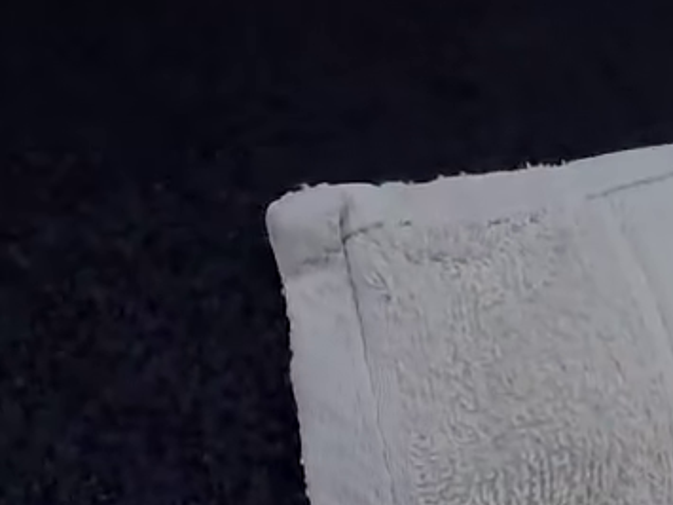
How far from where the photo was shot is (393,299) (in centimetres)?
17.6

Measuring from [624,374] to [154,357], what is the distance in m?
0.079

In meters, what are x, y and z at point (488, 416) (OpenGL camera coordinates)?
(0.025, -0.027, -0.168)

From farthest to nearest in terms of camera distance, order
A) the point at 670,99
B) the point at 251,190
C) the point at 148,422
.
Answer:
the point at 670,99, the point at 251,190, the point at 148,422

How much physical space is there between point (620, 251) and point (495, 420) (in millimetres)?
43

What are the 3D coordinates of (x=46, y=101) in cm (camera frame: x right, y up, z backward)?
(-5.6, 2.9, -19.3)

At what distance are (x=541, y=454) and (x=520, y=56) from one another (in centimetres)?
8.6

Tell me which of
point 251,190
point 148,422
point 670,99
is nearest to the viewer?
point 148,422

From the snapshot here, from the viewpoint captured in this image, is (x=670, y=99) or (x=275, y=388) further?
(x=670, y=99)

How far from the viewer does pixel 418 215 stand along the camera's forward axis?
0.606ft

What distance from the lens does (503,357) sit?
173 millimetres

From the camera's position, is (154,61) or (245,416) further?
(154,61)

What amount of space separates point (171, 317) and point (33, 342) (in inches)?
0.94

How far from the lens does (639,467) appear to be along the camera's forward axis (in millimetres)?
165

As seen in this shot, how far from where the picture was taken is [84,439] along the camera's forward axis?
0.523 feet

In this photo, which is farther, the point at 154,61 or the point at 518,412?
the point at 154,61

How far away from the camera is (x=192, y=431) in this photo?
162 millimetres

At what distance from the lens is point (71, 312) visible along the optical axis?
0.171 meters

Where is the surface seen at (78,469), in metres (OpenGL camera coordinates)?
(-0.040, -0.034, -0.157)

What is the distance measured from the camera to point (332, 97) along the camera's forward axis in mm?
199

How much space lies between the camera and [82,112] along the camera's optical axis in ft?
0.632

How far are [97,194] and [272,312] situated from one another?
39 millimetres
